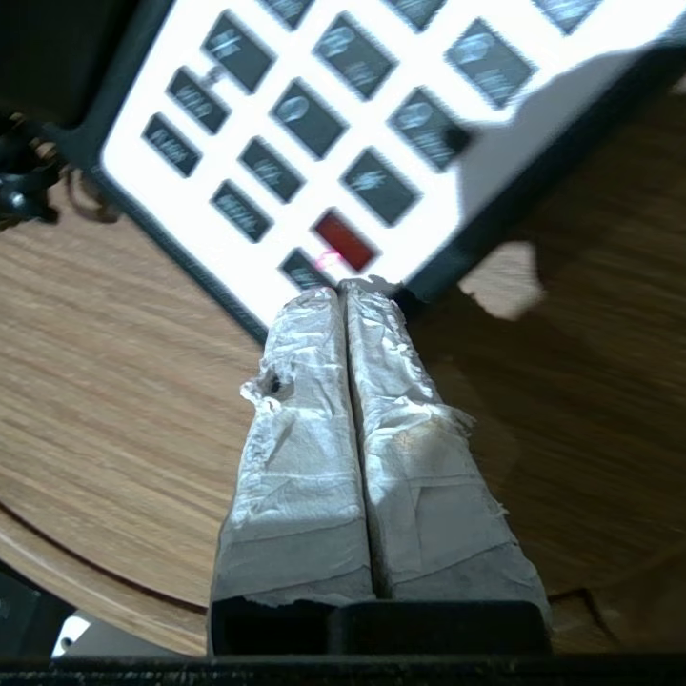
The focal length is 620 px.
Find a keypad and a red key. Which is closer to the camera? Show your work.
Keypad: pixel (486, 60), depth ~ 10.5 cm
Red key: pixel (333, 230), depth ~ 12.9 cm
Depths: 10.5 < 12.9
Closer: keypad
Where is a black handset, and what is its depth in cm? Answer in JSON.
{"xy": [329, 139], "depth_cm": 12.1}
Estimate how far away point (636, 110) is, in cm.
10.2
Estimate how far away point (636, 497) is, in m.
0.15
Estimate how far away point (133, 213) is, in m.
0.15
